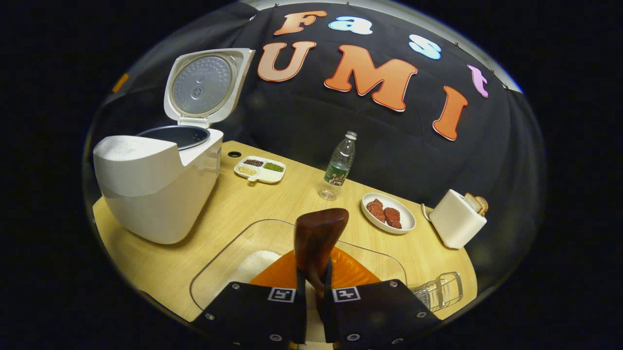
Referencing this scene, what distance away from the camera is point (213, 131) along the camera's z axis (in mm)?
310

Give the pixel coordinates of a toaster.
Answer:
(456, 224)

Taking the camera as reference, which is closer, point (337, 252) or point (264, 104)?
point (337, 252)

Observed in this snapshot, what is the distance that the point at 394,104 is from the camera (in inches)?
21.21

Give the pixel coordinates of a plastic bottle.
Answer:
(338, 165)

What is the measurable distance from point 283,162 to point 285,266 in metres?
0.614

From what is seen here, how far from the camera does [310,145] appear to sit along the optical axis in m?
0.724

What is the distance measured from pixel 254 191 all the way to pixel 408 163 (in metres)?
0.663

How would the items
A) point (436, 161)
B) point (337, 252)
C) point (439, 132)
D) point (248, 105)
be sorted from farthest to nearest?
1. point (248, 105)
2. point (436, 161)
3. point (439, 132)
4. point (337, 252)

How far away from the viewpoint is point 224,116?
0.316 m

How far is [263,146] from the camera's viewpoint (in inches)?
31.33

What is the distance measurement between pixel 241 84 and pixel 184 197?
30.9 cm

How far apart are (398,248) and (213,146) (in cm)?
51.0

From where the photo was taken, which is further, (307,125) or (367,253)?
(307,125)

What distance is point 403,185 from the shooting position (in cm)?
68.1

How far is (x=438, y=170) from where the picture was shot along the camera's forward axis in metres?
0.598

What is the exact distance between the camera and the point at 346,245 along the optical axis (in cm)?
30.9

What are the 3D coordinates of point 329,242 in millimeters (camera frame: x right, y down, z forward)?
(10, 43, 84)

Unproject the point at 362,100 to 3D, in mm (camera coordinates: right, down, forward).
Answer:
(214, -379, 570)
